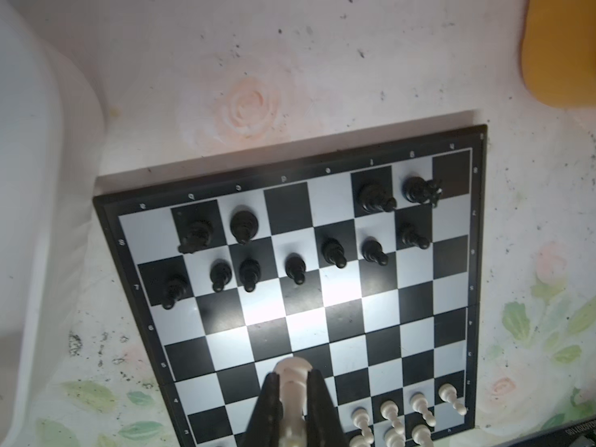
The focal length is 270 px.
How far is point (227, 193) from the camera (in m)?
0.19
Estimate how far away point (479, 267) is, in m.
0.23
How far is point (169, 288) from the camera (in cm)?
19.0
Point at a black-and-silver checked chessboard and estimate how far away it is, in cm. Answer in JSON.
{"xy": [383, 325], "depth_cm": 23.3}
